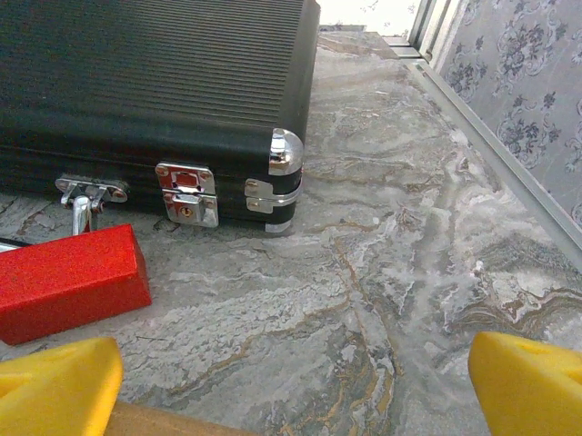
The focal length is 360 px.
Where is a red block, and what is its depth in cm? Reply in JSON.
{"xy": [65, 283], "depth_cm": 14.2}
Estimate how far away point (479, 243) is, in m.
0.214
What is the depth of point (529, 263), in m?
0.208
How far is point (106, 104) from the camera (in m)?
0.162
